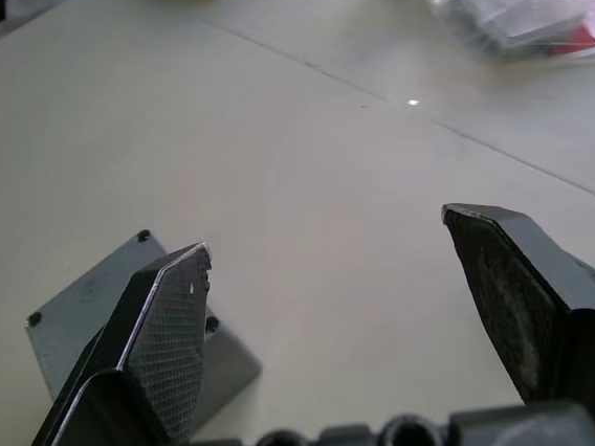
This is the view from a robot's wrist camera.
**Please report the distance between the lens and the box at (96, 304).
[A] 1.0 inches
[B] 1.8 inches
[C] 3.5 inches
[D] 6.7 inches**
[D]

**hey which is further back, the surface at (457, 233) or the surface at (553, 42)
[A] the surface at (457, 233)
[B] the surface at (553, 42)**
[B]

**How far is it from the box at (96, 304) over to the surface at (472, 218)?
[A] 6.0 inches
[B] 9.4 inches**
[A]

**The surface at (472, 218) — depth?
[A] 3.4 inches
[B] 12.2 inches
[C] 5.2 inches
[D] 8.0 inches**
[A]

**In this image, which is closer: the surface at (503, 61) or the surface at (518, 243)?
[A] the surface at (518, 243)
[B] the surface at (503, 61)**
[A]

